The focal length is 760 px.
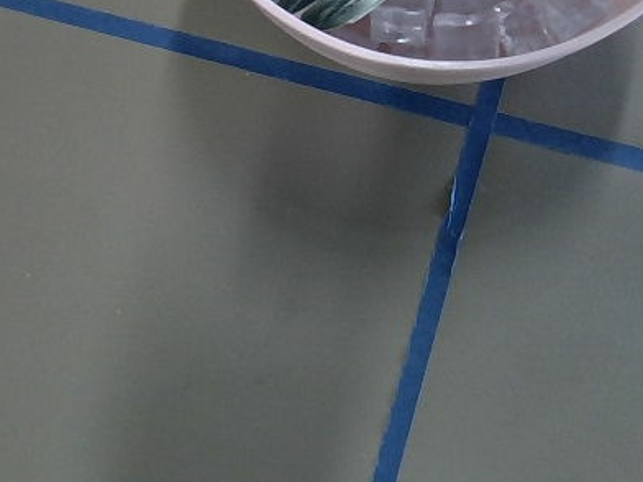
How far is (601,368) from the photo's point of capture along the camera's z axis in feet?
1.090

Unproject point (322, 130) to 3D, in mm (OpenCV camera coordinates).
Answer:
(0, -51, 347)

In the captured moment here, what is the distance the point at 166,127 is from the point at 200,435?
14.1 centimetres

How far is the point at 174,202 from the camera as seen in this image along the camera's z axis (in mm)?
347

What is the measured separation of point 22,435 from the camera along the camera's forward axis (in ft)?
1.116

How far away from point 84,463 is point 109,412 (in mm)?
25

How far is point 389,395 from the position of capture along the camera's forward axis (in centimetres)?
33.5

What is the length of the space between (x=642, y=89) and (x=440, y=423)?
173 mm

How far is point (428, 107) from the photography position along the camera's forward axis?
0.346 m

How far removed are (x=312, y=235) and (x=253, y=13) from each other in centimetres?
10.9

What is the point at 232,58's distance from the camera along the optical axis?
1.157 feet

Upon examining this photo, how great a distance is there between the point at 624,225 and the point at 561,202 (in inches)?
1.10

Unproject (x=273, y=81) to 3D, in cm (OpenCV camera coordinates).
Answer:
(-2.3, -7.5, 35.1)

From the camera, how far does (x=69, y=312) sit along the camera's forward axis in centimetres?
34.5

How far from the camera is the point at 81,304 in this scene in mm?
345

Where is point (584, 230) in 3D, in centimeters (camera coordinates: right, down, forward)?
(11.5, -0.5, 33.8)

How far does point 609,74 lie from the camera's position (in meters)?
0.344

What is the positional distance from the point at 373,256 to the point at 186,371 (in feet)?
0.322
